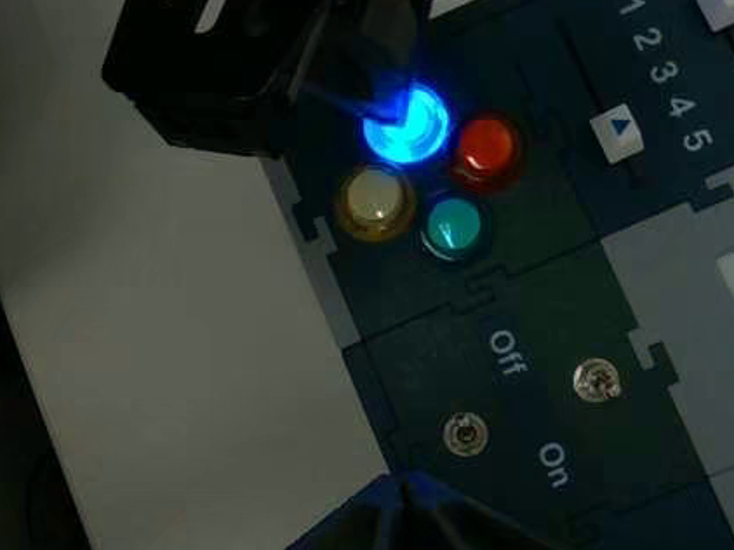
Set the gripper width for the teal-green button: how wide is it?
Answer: 2.2 cm
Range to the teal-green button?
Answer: 28.0 cm
